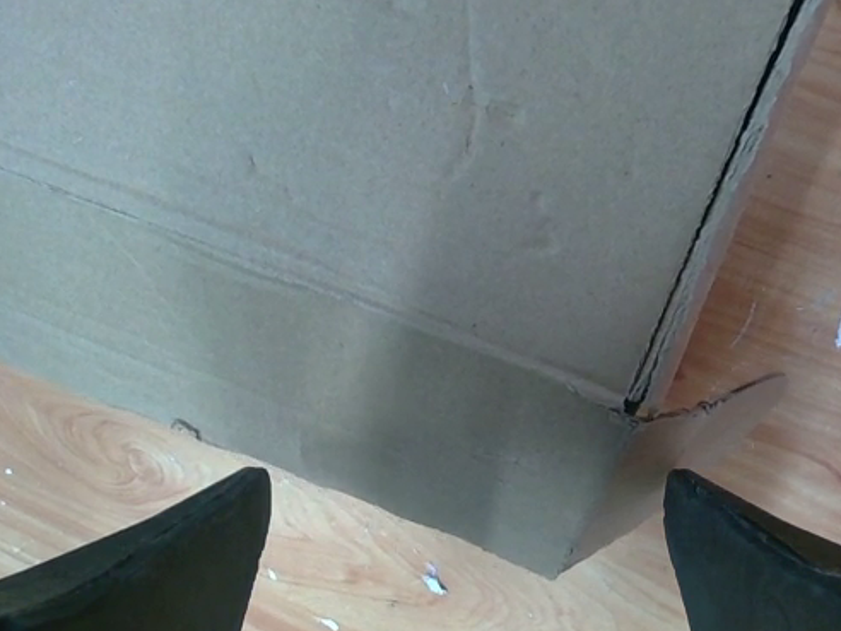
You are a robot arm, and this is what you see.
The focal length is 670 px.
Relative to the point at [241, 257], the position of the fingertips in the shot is lower.
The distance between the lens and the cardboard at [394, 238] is 4.8in.
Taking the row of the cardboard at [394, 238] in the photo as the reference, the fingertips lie below it.
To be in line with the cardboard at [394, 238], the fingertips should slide 0.3in to the left.
